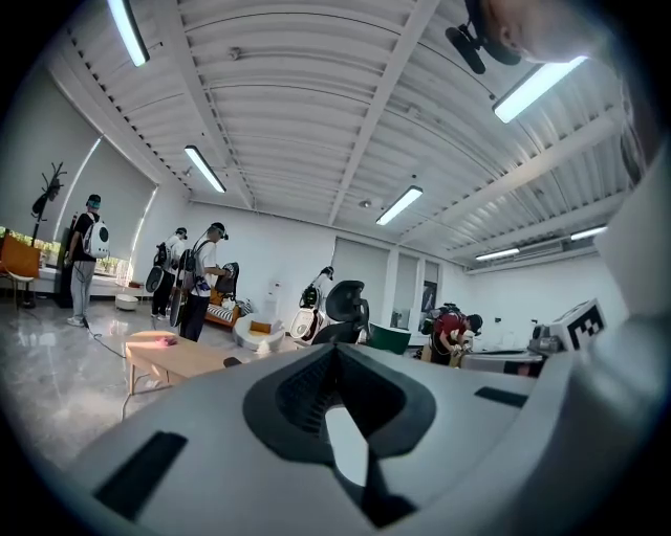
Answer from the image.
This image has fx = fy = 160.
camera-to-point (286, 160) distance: 2.06 metres
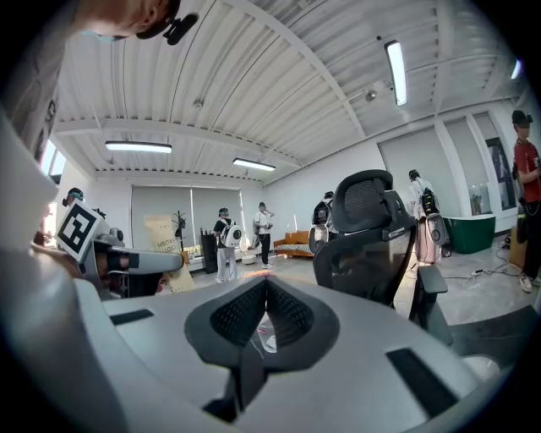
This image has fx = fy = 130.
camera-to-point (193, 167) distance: 3.06 metres
